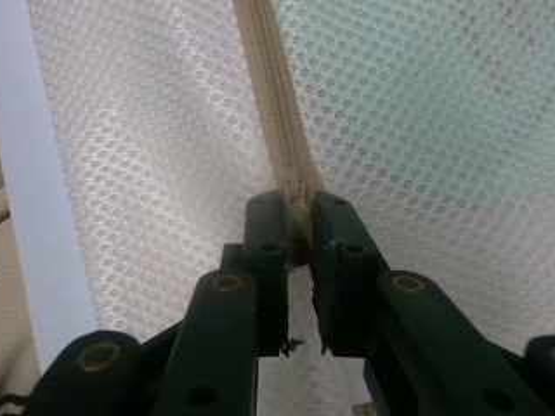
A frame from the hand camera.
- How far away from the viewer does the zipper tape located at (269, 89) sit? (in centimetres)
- about 11.9 centimeters
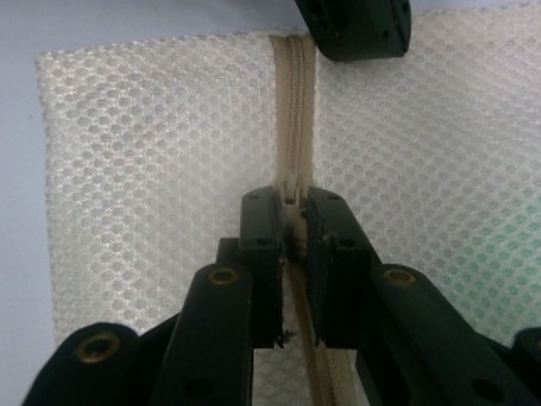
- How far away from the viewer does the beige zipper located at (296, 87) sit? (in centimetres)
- about 12.2 centimeters
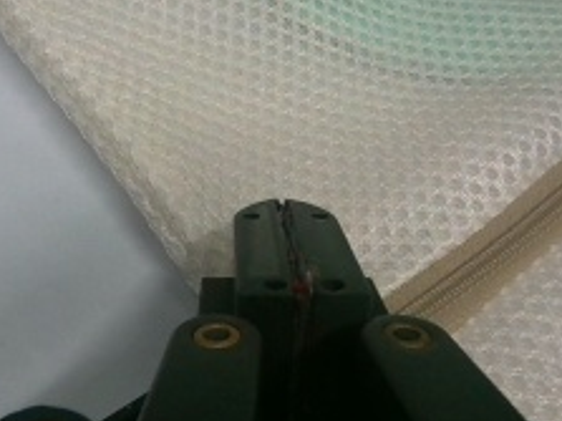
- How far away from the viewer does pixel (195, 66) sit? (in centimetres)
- about 14.1 centimeters
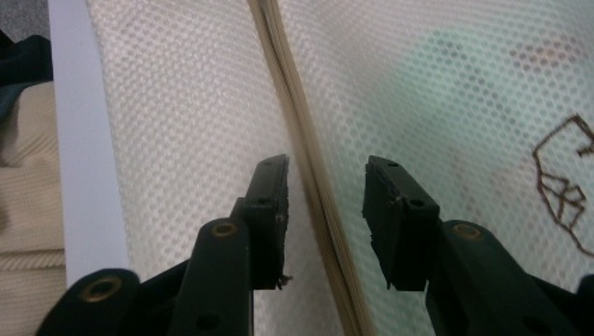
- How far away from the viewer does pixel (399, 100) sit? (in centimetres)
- about 14.6 centimeters
